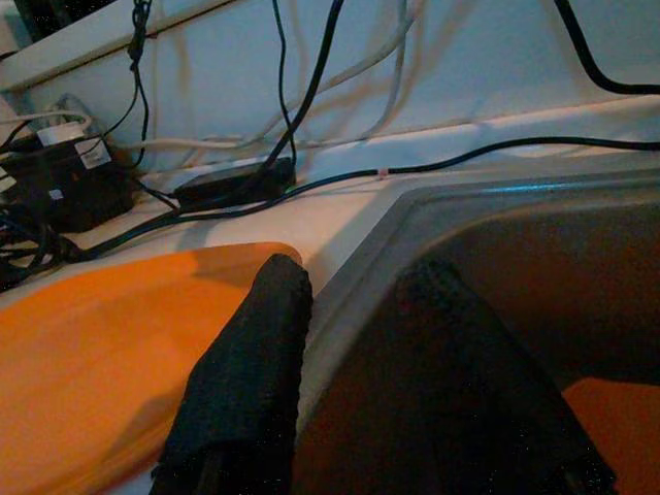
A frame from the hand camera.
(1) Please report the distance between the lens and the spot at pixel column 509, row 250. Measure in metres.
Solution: 0.267 metres
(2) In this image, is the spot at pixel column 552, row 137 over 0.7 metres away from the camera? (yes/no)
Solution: no
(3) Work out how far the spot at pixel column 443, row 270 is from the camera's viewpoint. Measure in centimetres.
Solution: 9.5 centimetres
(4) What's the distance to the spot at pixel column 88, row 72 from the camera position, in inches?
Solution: 21.1 inches
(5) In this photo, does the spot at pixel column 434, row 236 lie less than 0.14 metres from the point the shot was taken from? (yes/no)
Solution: no
